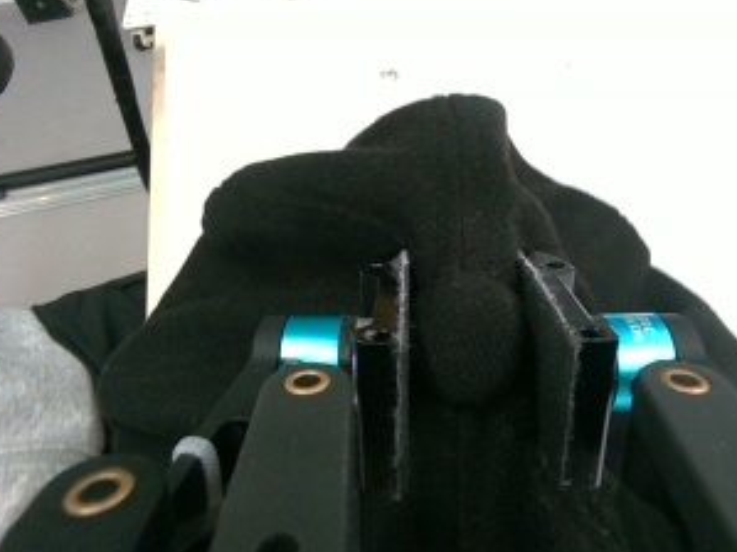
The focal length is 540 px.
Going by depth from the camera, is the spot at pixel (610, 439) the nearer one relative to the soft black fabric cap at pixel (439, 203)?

Yes.

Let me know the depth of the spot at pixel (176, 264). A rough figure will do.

About 290 millimeters.

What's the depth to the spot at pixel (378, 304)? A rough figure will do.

About 89 millimeters.

